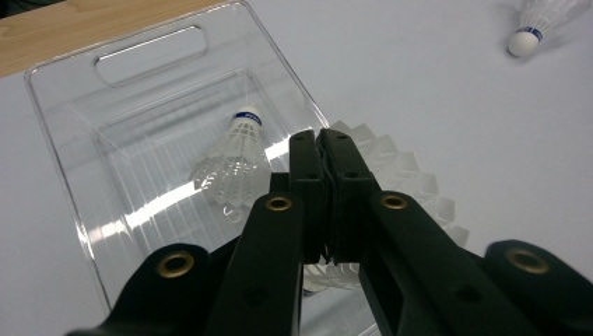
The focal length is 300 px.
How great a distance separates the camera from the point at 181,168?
0.254 m

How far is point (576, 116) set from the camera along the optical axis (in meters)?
0.312

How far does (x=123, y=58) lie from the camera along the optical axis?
0.292 meters

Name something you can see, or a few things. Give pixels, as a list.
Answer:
- shuttlecock (411, 186)

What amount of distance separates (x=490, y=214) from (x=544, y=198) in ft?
0.194

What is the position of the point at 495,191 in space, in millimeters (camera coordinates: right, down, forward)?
(181, 21, 272)

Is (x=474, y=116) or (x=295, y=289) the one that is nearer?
(x=295, y=289)

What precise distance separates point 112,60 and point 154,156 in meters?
0.114

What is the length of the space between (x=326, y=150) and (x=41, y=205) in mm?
246

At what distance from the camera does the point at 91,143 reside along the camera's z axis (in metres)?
0.256

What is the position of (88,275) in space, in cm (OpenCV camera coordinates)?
(-15.0, 7.8, 21.8)

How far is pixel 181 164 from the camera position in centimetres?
25.6

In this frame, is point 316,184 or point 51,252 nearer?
point 316,184

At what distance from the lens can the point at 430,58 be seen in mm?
326

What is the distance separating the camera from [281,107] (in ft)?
0.941

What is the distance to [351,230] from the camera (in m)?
0.087

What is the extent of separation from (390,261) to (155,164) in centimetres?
23.4

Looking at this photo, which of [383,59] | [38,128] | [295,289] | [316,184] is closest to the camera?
[295,289]
